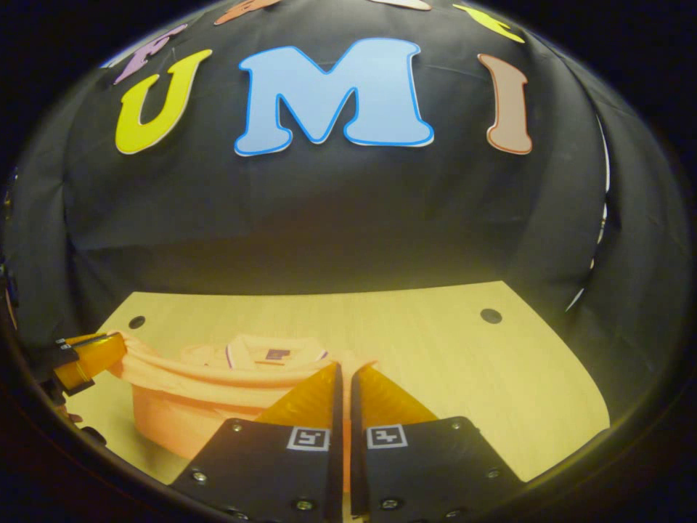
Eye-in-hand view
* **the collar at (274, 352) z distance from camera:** 359 millimetres.
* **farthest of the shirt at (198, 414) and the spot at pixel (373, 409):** The shirt at (198, 414).
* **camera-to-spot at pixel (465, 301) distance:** 500 millimetres.
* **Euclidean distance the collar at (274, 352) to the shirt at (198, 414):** 192 millimetres.
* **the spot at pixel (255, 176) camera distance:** 370 millimetres.
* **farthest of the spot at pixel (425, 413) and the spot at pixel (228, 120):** The spot at pixel (228, 120).
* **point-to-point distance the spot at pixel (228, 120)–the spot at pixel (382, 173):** 313 millimetres.
